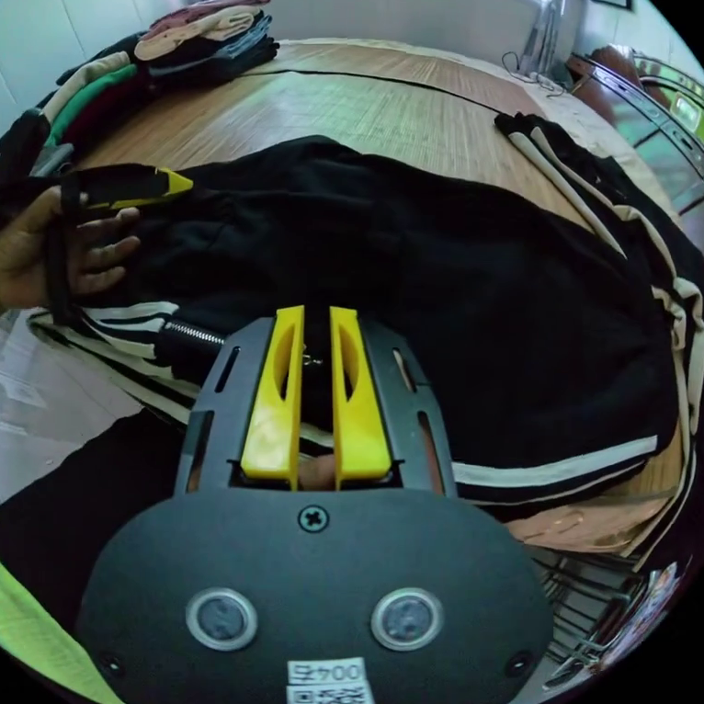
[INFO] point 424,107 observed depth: 35 centimeters
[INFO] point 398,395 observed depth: 8 centimeters
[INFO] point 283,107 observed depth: 33 centimeters
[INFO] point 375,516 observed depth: 5 centimeters
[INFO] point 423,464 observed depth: 7 centimeters
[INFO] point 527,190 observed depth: 28 centimeters
